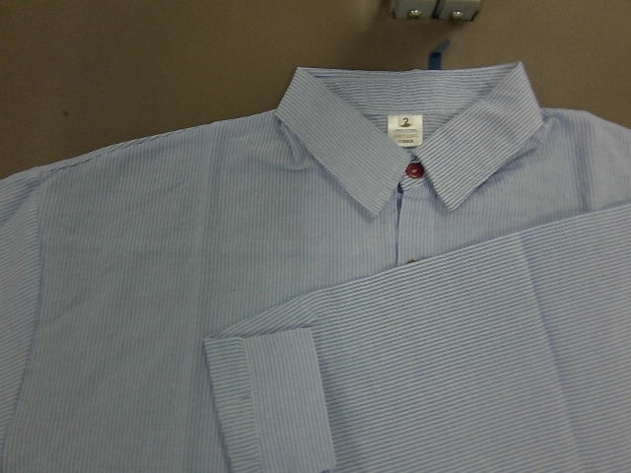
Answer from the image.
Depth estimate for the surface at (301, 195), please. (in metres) 0.329
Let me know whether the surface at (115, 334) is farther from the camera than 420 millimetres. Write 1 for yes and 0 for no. 0
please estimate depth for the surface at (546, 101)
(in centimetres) 34.7
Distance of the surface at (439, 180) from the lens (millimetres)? 326
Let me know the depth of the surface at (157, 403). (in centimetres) 29.5
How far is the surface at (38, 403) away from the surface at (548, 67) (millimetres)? 436
